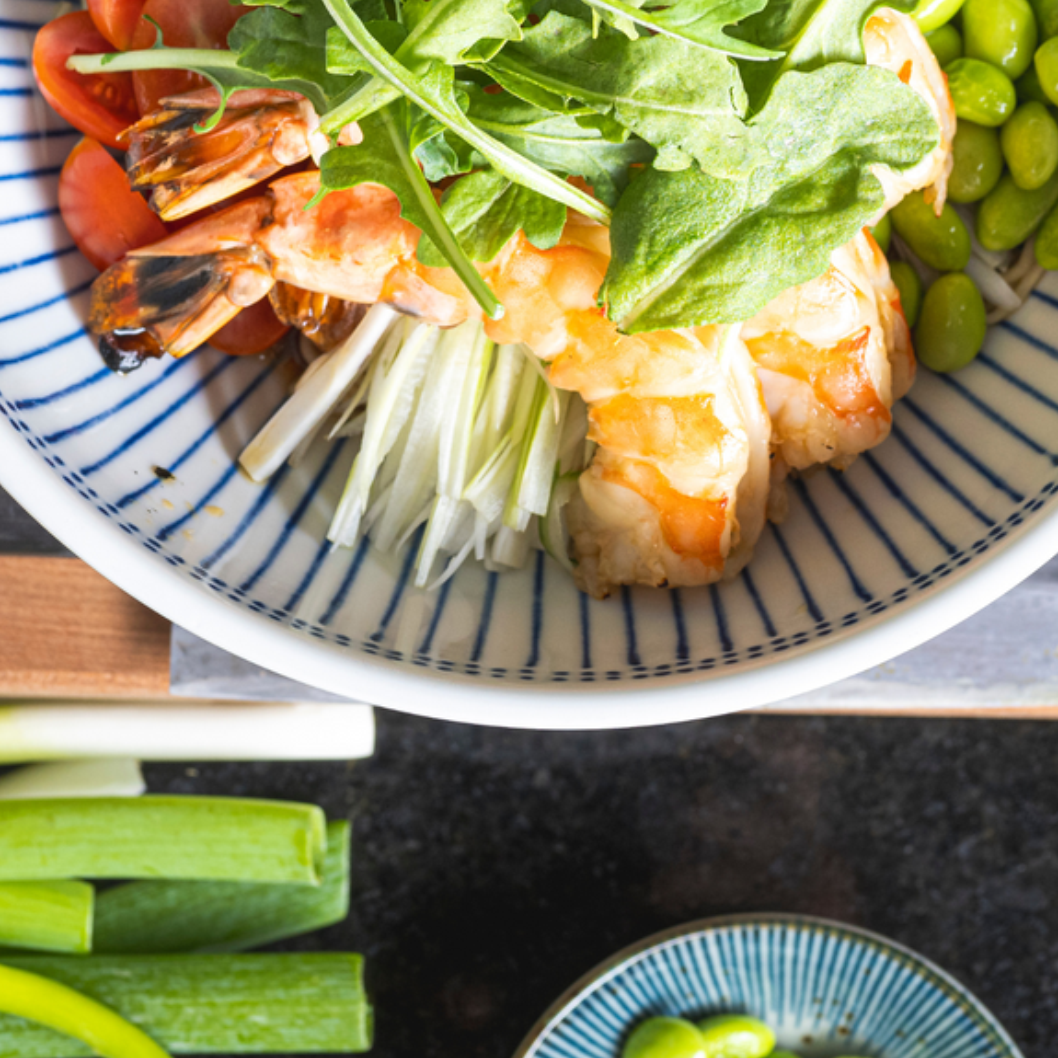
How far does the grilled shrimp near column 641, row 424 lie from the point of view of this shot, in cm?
18.7 cm, roughly.

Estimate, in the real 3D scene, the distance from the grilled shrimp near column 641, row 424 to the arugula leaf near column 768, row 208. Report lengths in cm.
My estimate is 3.1 cm.

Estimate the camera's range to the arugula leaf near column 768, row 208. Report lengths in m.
Maybe 0.173 m.

